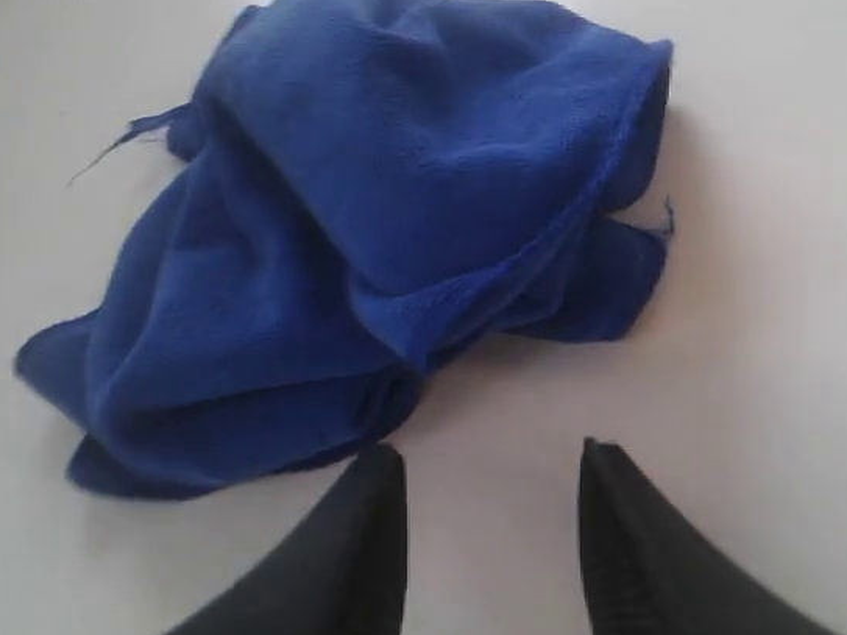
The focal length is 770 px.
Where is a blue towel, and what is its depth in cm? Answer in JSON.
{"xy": [412, 156], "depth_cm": 18.7}
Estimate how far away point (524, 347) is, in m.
0.238
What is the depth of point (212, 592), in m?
0.077
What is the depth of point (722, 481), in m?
0.197
